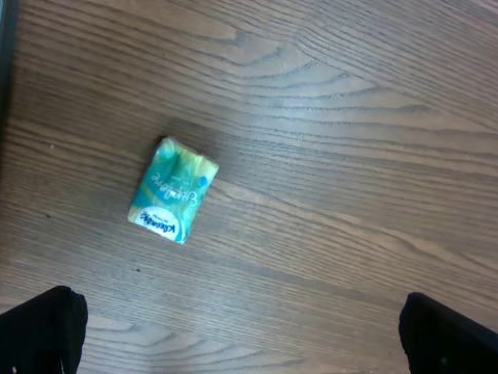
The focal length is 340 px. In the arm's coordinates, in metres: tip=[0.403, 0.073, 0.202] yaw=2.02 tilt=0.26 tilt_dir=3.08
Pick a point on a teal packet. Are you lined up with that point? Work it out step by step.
Teal packet: pixel (181, 171)
Going straight down, the gripper lands at: (209, 178)
Offset right in the image ≈ -0.022 m
Offset up in the image ≈ 0.006 m
Image right, in the arm's axes = (cos(yaw), sin(yaw)) = (cos(2.02), sin(2.02)) = (-0.434, 0.901)
Image up, in the arm's axes = (-sin(yaw), cos(yaw)) = (-0.901, -0.434)
Move = offset right × image right + offset up × image up = -0.022 × (-0.434, 0.901) + 0.006 × (-0.901, -0.434) = (0.004, -0.022) m
Goal = tip + move = (0.403, 0.073) + (0.004, -0.022) = (0.407, 0.051) m
Length of the move = √(0.004² + (-0.022)²) = 0.022 m
Lined up (within 0.02 m)? 0.022 ≥ 0.02, so no
